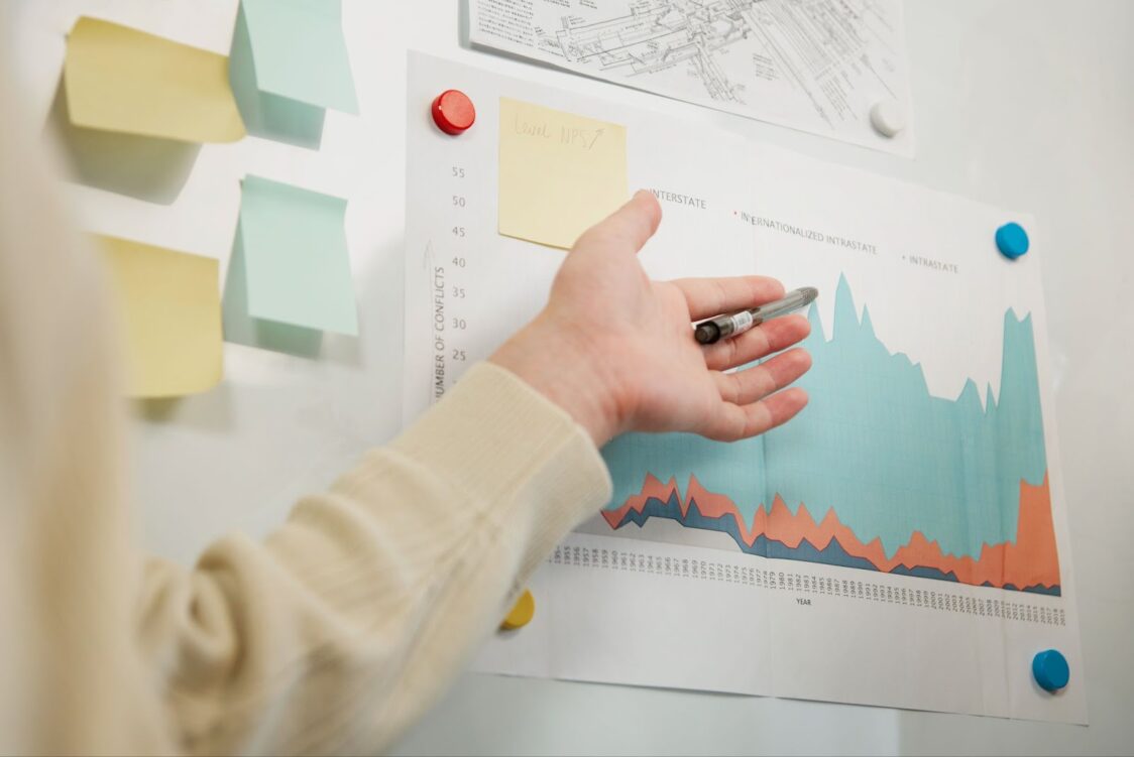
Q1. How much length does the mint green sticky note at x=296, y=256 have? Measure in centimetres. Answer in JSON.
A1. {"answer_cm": 8.6}

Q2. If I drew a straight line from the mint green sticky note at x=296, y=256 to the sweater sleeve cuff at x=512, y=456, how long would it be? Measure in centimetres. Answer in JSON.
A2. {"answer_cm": 19.9}

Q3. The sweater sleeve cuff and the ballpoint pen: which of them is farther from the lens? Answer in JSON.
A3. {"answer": "ballpoint pen"}

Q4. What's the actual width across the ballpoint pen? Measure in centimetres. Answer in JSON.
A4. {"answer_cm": 1.0}

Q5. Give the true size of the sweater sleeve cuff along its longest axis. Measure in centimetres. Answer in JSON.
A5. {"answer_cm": 8.7}

